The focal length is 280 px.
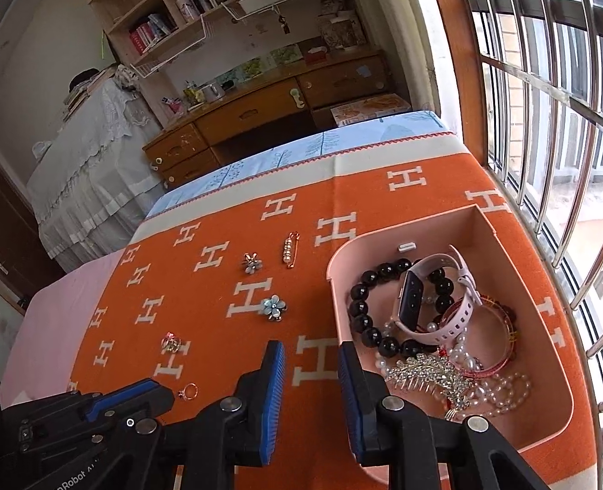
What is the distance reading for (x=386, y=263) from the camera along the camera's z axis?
9.14 inches

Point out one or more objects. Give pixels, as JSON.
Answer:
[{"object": "pink tray", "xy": [566, 395]}]

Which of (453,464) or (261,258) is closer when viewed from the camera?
(453,464)

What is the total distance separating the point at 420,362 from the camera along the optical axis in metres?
0.159

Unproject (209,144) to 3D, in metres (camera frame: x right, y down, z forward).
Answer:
(-0.427, -0.479, 1.215)

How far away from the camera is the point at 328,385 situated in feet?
0.626

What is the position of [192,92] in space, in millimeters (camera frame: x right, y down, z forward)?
(-641, -925, 1412)

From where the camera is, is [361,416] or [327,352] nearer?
[361,416]

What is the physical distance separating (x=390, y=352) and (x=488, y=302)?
0.270 feet

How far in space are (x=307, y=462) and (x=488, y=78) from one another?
96.5 cm

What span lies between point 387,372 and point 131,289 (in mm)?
421

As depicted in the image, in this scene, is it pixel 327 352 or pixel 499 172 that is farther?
pixel 499 172

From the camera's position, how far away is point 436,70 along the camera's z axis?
496 mm

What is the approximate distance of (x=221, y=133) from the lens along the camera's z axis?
1175 millimetres

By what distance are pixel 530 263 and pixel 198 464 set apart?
267mm

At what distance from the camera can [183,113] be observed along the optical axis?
1.370m

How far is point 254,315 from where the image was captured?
0.874ft

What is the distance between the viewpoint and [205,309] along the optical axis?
11.86 inches
